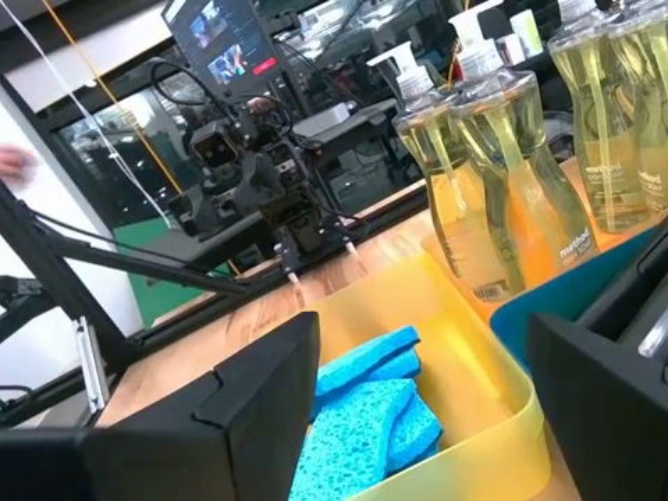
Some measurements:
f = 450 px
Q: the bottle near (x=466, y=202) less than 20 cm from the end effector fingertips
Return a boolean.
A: False
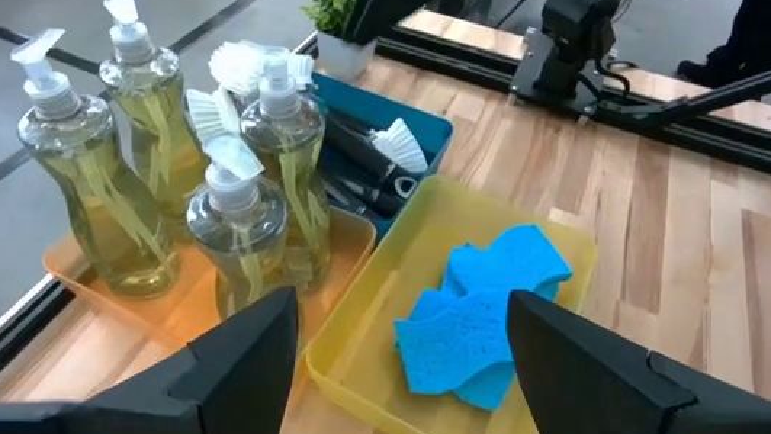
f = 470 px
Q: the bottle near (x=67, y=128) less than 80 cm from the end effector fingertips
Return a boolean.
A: True
